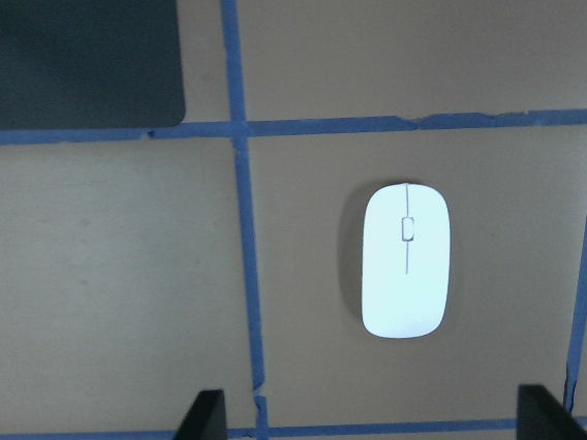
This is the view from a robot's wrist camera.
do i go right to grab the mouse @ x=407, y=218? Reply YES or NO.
YES
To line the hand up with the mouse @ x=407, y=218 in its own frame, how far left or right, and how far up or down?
The sideways and vertical offset from the gripper's axis to the mouse @ x=407, y=218 is 1.5 in to the right and 1.7 in up.
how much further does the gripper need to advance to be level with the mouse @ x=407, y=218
Ignoring sideways offset, the mouse @ x=407, y=218 is ahead of the fingertips along the gripper's axis by 6.6 in.
